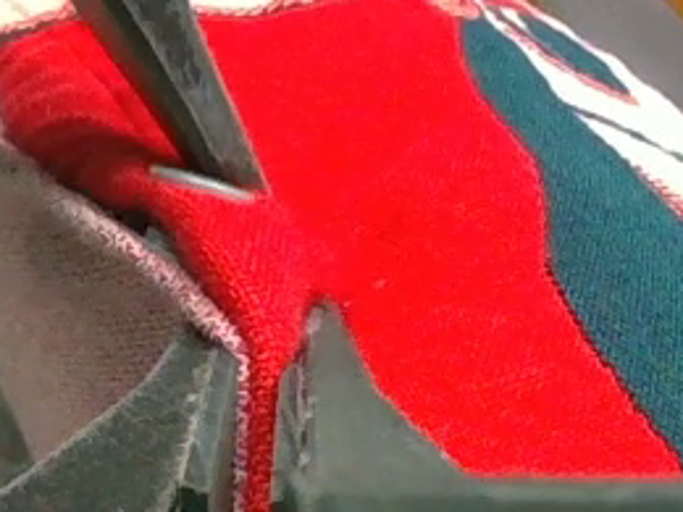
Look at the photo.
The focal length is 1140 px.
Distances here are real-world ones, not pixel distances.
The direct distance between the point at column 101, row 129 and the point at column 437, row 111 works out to 6 centimetres.
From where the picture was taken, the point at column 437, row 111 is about 19 centimetres away.
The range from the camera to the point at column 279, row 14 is 22 centimetres.
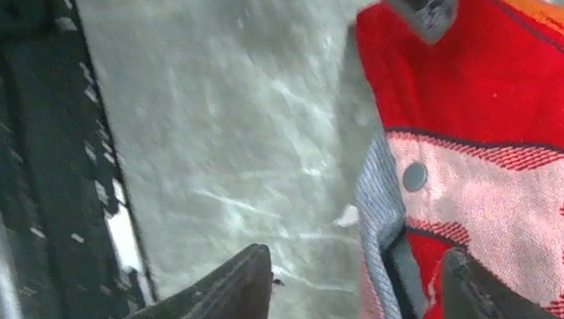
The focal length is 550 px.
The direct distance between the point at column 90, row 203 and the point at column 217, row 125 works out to 8 centimetres.
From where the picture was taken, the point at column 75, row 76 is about 32 centimetres away.
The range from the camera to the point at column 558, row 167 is 20 centimetres.
